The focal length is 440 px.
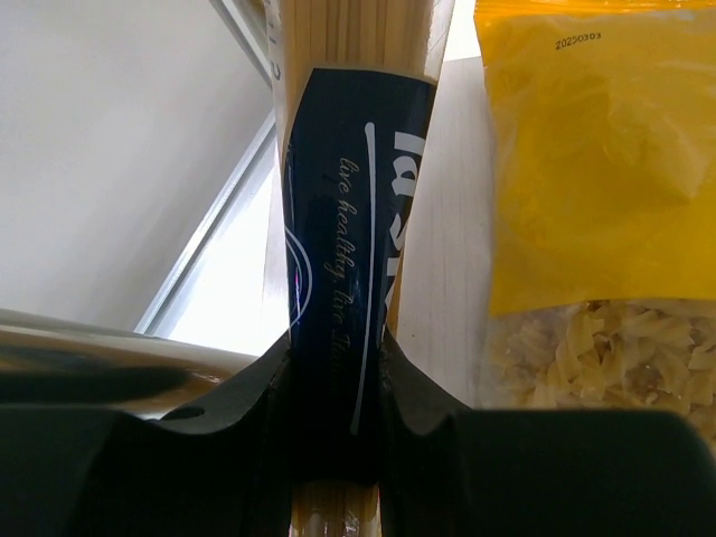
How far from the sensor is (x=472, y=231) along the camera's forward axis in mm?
210

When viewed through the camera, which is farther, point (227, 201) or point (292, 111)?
point (227, 201)

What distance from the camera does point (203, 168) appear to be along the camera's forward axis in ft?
1.21

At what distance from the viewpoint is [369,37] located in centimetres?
8.0

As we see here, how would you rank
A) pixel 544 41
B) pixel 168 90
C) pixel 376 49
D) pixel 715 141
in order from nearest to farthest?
1. pixel 376 49
2. pixel 715 141
3. pixel 544 41
4. pixel 168 90

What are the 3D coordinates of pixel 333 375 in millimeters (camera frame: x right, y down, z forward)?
(-5, 23, 98)

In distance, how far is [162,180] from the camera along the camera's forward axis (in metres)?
0.37

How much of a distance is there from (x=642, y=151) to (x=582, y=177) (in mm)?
20

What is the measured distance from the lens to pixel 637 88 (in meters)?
0.15

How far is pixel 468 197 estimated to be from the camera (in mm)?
216

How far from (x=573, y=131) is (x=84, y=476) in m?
0.18

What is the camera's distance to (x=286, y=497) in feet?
0.29

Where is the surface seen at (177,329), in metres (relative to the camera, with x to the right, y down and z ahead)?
(-0.131, 0.041, 0.319)

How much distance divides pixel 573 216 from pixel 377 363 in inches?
3.90

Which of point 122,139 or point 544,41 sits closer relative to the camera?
point 544,41

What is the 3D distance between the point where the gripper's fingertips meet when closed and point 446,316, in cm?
7.1

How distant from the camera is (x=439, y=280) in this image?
208mm

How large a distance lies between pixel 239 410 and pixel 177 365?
5.5 centimetres

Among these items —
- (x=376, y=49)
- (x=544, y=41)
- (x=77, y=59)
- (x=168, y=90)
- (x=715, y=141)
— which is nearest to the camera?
(x=376, y=49)

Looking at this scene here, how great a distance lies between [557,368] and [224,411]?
0.12m

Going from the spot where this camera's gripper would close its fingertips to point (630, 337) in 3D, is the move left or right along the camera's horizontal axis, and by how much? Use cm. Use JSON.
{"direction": "right", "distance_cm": 9.3}

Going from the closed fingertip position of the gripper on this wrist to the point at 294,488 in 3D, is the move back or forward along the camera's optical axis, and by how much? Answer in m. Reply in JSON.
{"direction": "back", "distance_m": 0.050}

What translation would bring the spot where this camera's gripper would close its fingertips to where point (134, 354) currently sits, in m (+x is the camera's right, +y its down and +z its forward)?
(-0.048, 0.003, -0.043)

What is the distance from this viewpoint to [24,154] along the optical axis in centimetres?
30.7

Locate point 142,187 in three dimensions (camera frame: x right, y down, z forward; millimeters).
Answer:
(-180, -71, 366)

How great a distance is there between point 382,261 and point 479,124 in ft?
0.54

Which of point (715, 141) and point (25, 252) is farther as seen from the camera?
point (25, 252)
